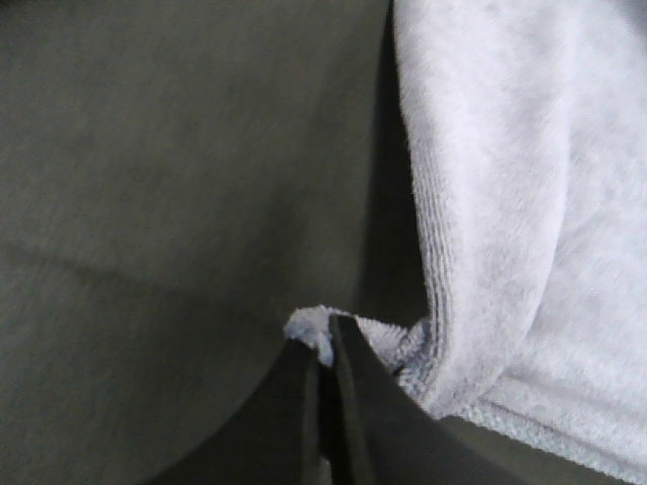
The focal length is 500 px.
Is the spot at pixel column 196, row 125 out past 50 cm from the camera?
No.
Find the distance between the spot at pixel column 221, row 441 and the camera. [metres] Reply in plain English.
The depth of the spot at pixel column 221, row 441 is 0.069 m.
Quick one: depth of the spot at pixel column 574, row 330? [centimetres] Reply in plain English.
From the viewpoint of this photo, the spot at pixel column 574, row 330 is 22.9 cm away.
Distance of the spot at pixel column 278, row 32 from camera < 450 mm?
Yes.
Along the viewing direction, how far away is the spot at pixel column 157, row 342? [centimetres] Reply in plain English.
In camera coordinates, the spot at pixel column 157, row 342 has a depth of 18.2 cm.
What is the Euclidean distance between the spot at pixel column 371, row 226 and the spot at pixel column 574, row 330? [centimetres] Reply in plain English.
Straight-line distance, the spot at pixel column 371, row 226 to the spot at pixel column 574, row 330: 10.4 cm.
